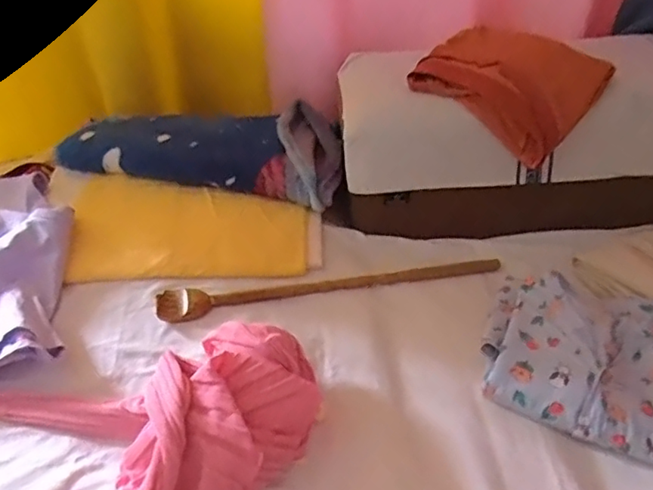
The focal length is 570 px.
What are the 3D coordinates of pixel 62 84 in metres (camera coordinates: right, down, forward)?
(-0.475, -0.289, 1.018)

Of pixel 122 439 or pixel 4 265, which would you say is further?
pixel 4 265

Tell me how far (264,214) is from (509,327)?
1.150 ft

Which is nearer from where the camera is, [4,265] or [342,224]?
[4,265]

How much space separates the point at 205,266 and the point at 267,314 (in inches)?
4.06

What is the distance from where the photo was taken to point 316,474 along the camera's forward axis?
55.7 centimetres

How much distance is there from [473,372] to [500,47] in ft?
1.453

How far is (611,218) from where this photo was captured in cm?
82.9

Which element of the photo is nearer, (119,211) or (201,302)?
(201,302)

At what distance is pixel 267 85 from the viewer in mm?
996

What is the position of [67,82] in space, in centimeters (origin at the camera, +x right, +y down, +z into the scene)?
(-46.5, -29.3, 101.8)

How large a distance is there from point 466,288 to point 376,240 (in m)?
0.141

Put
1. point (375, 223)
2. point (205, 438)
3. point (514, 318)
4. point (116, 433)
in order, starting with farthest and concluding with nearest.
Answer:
1. point (375, 223)
2. point (514, 318)
3. point (116, 433)
4. point (205, 438)

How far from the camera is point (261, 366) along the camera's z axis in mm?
567

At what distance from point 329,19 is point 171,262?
0.464 metres

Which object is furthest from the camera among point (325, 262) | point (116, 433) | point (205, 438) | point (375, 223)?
point (375, 223)

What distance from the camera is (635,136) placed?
108.9 cm

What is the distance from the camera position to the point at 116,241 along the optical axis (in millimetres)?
748

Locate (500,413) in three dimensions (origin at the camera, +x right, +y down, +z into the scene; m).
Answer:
(0.191, 0.184, 0.620)

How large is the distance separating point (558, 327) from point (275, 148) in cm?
47.4

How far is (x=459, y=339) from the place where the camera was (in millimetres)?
686

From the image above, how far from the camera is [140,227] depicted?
75.4 centimetres

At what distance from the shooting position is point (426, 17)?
869 millimetres
